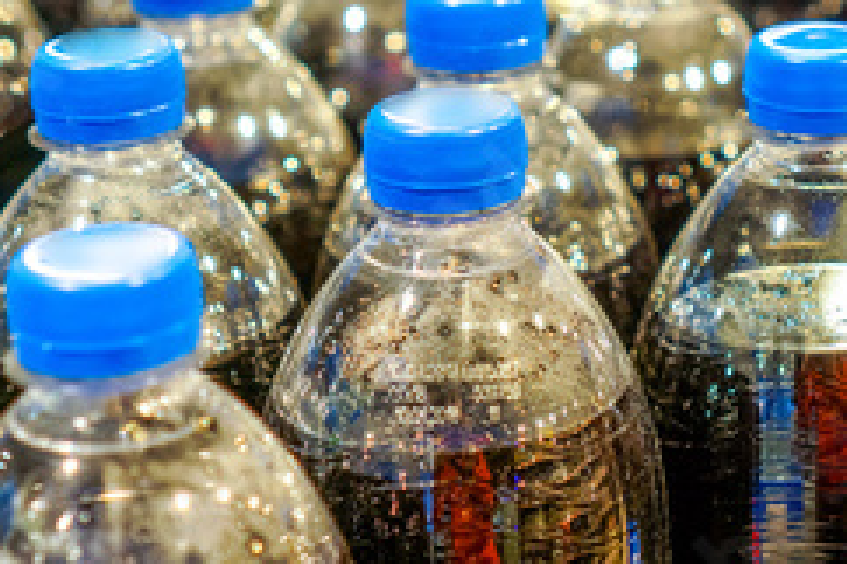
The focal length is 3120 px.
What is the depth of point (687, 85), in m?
0.700
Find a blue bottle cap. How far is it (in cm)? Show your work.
Position in the image: (103, 303)
Opposite edges: (8, 317), (201, 285)
Span in the image = √((201 - 8)² + (317 - 285)²) = 196 px
Real span ≈ 3.1 cm
Depth = focal length · real span / span in the image = 3120 · 3.1 / 196 = 49.3 cm
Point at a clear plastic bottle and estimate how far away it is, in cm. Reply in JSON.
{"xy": [120, 183], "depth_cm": 60.3}
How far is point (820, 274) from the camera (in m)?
0.590
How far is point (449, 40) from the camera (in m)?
0.606
